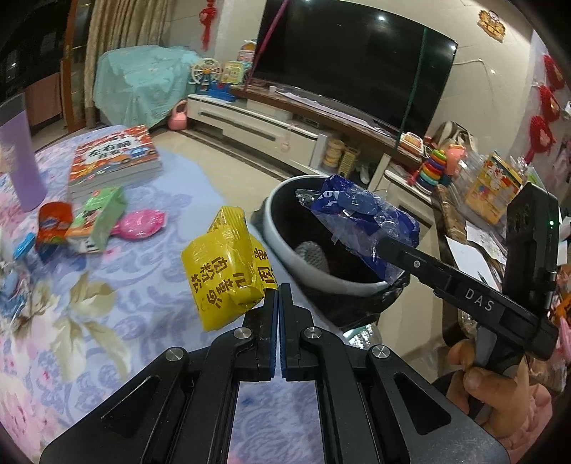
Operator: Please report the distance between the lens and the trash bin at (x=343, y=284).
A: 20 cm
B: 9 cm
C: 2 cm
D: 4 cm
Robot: A
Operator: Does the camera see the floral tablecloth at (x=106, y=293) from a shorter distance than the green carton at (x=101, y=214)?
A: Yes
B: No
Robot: A
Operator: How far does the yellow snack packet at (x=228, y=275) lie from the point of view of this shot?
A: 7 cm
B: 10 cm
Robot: B
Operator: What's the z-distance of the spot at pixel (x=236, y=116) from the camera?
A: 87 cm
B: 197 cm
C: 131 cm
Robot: C
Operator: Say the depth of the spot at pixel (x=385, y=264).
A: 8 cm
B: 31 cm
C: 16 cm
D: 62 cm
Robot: C
